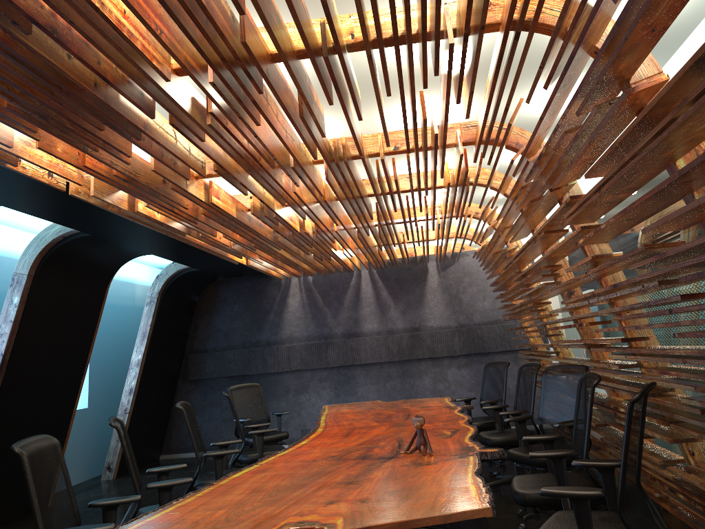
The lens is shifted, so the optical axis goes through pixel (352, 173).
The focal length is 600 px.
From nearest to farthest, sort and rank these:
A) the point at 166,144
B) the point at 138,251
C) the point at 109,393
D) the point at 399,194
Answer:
the point at 166,144
the point at 399,194
the point at 138,251
the point at 109,393

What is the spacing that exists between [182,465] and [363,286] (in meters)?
6.66

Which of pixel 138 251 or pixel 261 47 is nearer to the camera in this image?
pixel 261 47

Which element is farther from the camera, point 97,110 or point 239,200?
point 239,200

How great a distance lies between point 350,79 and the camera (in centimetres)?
329

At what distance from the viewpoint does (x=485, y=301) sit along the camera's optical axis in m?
10.7

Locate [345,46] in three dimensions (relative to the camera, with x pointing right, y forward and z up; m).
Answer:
(-0.04, 3.19, 0.67)

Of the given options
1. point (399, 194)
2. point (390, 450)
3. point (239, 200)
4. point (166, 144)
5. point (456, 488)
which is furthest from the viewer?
point (239, 200)

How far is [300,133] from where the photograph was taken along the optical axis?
3.97 metres

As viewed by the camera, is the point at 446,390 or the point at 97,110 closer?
the point at 97,110

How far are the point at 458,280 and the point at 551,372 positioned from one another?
5.28 metres

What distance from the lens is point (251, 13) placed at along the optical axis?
12.2 ft

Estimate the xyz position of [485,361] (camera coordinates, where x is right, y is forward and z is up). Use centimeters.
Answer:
(231, 1045, -325)

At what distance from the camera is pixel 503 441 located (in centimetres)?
591

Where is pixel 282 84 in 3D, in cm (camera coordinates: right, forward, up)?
(-41, 352, 52)

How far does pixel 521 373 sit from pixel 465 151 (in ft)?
9.24

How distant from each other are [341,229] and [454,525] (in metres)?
3.61

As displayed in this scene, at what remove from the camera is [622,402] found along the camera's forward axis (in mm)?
5081

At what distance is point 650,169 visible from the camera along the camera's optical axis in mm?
2944

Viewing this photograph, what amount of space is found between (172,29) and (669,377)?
11.9 feet

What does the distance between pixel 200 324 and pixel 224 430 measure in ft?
6.24

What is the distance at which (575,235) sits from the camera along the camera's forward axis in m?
4.16

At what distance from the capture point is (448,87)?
347cm
